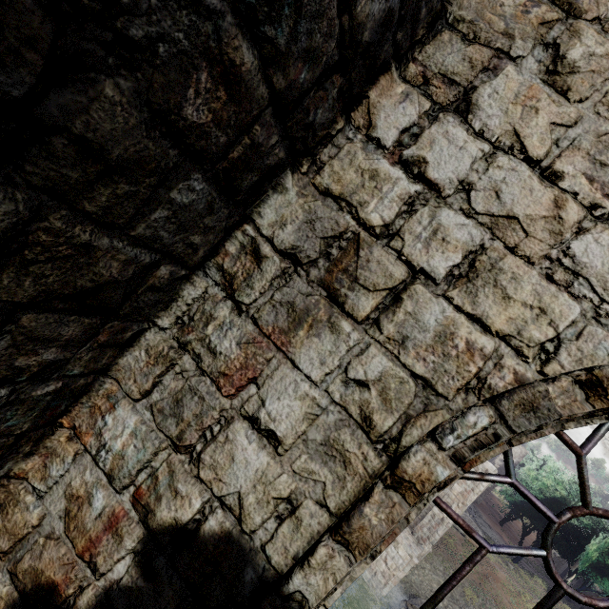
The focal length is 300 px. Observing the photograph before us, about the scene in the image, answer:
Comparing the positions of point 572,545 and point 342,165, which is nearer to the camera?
point 342,165

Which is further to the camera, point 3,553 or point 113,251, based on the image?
point 3,553

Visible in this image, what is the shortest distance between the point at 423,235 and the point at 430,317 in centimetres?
45

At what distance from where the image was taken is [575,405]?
1455mm

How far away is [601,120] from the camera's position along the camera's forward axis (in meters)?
1.60

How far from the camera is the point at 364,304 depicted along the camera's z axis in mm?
1673

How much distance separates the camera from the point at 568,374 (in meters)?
1.45

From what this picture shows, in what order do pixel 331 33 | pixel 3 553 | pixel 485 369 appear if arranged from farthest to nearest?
pixel 3 553
pixel 485 369
pixel 331 33

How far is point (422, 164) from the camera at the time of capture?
5.63 ft

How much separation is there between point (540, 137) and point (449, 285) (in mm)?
944

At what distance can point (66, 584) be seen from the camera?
5.71ft

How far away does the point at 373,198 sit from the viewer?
5.70ft

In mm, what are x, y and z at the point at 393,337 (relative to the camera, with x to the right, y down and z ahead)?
(477, 176, 1631)

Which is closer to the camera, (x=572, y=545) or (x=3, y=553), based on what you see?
(x=3, y=553)

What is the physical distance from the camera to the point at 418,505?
1659 mm

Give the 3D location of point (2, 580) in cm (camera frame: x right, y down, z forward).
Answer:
(-179, 164, 180)

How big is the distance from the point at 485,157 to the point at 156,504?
2662 mm

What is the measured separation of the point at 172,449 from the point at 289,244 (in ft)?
4.46

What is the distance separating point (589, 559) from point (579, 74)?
40683 mm

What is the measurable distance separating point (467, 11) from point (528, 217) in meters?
1.29

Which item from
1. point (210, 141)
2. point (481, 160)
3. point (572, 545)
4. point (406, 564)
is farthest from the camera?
point (572, 545)

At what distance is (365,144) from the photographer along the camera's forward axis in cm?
178

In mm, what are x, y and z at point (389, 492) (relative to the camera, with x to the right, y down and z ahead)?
(418, 922, 1493)
